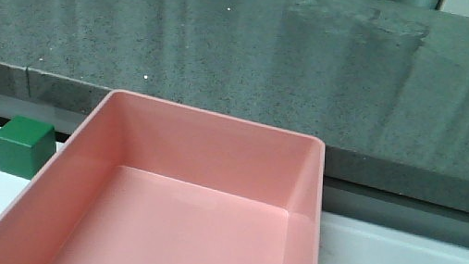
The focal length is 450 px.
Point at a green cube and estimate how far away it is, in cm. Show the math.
Location: (24, 144)
Endpoints: (15, 174), (30, 118)
Size in pixels = √((30 - 15)² + (174 - 118)²) = 58 px
Real size ≈ 6.7 cm
Distance from the camera = focal length × real size / size in pixels = 450 × 6.7 / 58 = 52.0 cm
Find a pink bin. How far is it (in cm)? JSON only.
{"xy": [162, 189], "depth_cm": 53.6}
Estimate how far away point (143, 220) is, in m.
0.493
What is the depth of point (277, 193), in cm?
52.8
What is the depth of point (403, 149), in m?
0.507
